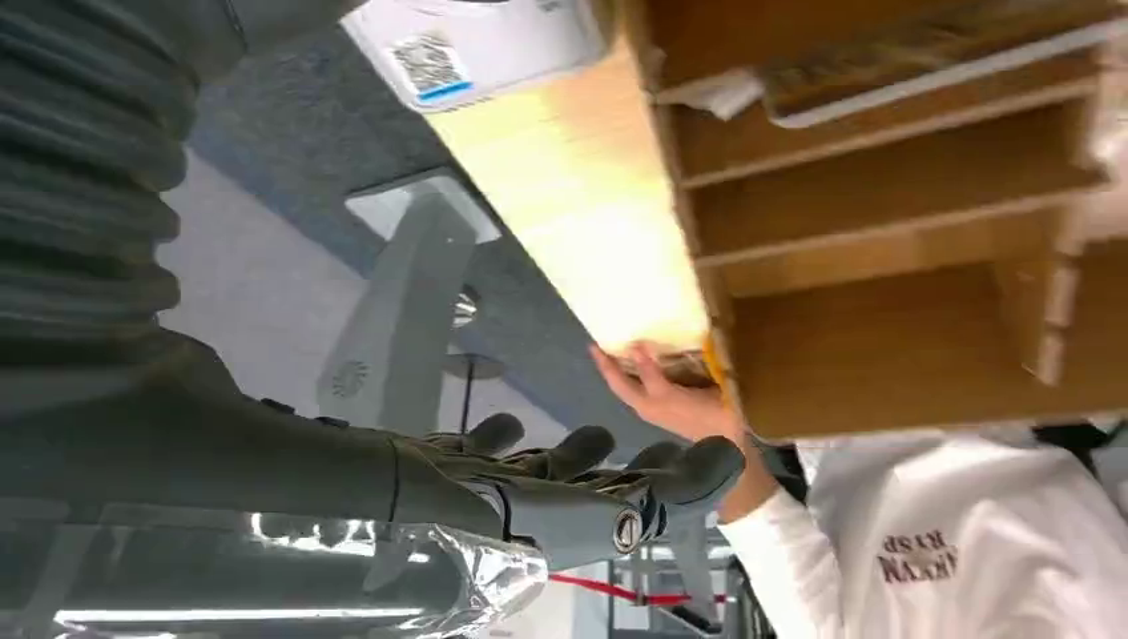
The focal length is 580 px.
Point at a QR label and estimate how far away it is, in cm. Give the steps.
Pixel: (424, 56)
Opposite edges: (415, 37), (446, 95)
Size in pixels = √((446 − 415)² + (95 − 37)²) = 66 px
True size ≈ 2.2 cm
Distance from the camera = focal length × true size ÷ size in pixels = 580 × 2.2 ÷ 66 = 19.3 cm
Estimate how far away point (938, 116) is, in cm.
14.0
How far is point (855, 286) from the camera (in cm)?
23.1
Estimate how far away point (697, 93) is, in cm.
15.5
